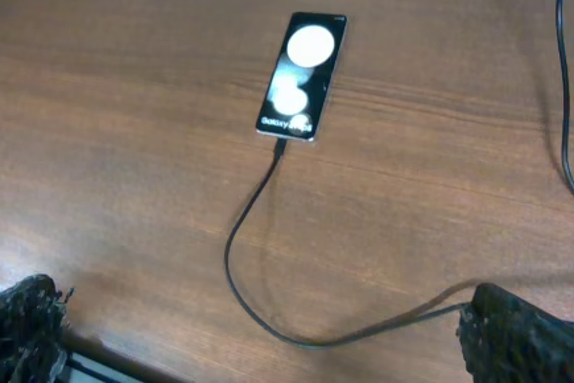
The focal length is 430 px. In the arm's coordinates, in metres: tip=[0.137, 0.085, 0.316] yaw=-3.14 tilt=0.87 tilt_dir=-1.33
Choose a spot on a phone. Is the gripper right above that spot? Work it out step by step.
Phone: pixel (301, 79)
Where the gripper would land: (363, 323)
Gap right in the picture ≈ -0.050 m
Gap up in the picture ≈ 0.260 m
Picture right, in the arm's axes = (cos(yaw), sin(yaw)) = (cos(-3.14), sin(-3.14)) = (-1.000, -0.002)
Picture up, in the arm's axes = (-sin(yaw), cos(yaw)) = (0.002, -1.000)
Move = gap right · picture right + gap up · picture up = -0.050 · (-1.000, -0.002) + 0.260 · (0.002, -1.000) = (0.051, -0.260) m
New position = tip + move = (0.137, 0.085) + (0.051, -0.260) = (0.188, -0.175) m
Distance to move = √(0.051² + (-0.260)²) = 0.265 m
Lined up (within 0.02 m)? 0.265 ≥ 0.02, so no
